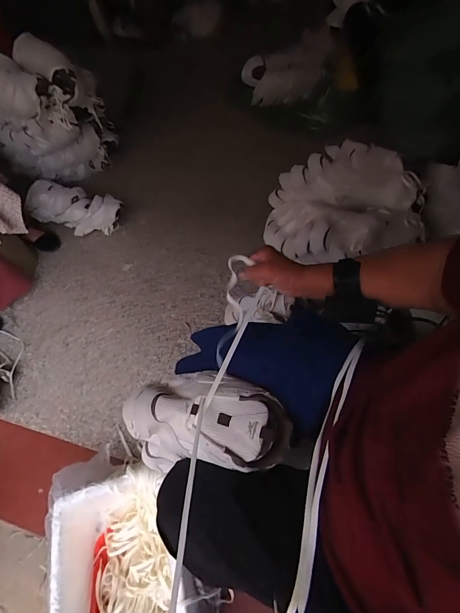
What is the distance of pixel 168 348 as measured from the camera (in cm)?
103.9

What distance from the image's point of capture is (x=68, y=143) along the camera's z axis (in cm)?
138.3

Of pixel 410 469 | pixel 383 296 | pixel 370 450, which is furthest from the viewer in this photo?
pixel 383 296

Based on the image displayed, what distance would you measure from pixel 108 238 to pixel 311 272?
1073mm

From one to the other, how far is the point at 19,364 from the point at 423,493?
1.173 metres

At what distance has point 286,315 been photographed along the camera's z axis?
870 mm

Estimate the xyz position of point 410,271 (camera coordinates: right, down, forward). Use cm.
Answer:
(23.5, -4.6, 42.0)

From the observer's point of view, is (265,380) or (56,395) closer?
(265,380)

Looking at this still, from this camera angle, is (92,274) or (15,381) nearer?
(15,381)

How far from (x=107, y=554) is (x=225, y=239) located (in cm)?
99.7

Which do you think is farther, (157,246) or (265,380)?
(157,246)

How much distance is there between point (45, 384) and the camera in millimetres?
1025

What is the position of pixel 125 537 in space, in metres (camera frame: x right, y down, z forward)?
(-0.233, 0.516, 0.722)

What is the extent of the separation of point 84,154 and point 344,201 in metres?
1.194

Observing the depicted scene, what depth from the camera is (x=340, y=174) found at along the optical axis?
90.1 cm

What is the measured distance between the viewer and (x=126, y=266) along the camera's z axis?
124.1cm

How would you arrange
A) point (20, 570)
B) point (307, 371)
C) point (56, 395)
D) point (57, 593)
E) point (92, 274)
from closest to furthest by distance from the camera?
point (307, 371)
point (57, 593)
point (20, 570)
point (56, 395)
point (92, 274)

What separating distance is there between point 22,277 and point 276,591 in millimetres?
1274

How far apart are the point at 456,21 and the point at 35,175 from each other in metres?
1.639

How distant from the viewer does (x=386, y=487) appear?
12.02 inches

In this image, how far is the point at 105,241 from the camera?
1.323 m

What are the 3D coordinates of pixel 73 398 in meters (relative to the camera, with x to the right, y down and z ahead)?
(-0.480, 0.283, 0.990)

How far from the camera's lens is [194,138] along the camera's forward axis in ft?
5.229
